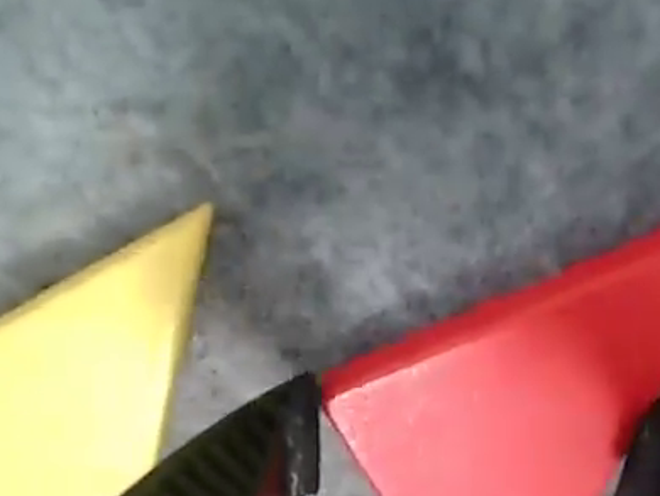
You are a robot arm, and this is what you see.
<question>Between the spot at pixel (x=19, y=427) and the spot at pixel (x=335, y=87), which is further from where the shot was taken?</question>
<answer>spot at pixel (x=19, y=427)</answer>
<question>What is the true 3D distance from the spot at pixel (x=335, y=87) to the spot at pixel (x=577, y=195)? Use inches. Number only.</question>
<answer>1.5</answer>
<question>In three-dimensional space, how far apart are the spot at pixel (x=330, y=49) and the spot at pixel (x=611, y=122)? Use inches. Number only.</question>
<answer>1.6</answer>
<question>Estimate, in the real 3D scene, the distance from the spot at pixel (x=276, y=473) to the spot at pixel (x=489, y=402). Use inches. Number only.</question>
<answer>1.3</answer>
